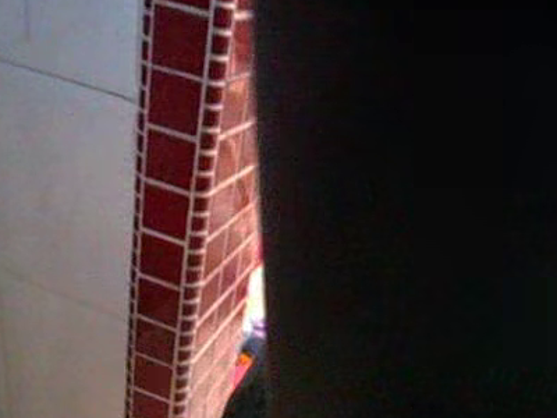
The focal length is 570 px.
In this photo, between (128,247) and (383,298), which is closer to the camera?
(383,298)

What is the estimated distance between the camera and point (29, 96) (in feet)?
1.798

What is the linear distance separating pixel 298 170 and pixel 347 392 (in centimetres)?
2.8

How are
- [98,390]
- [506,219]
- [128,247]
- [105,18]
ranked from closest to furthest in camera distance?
[506,219] → [105,18] → [128,247] → [98,390]

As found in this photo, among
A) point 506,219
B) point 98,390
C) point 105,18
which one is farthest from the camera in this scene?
point 98,390

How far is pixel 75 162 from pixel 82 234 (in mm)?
77

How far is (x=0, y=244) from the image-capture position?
641mm

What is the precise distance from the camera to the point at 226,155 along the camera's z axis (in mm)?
518

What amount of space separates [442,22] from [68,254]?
60.3 centimetres

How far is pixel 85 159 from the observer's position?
54.9 centimetres

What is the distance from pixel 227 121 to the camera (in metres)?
0.495

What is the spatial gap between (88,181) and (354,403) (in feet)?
1.734

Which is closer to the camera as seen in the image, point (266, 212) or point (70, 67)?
point (266, 212)

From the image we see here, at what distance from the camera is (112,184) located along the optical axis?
0.547m

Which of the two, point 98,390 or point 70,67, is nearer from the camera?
point 70,67

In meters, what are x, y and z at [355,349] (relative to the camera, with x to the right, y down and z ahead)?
(0.009, 0.016, 0.064)

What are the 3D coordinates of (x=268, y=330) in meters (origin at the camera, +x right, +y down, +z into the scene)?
(-0.001, 0.016, 0.072)

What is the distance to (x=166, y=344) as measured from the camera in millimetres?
588

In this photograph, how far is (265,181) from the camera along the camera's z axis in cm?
6.4

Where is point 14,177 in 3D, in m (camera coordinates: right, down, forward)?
(-0.264, -0.031, 0.594)

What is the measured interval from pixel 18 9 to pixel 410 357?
54.7cm

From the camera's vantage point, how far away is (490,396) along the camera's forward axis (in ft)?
0.200

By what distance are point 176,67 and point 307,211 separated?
0.431m
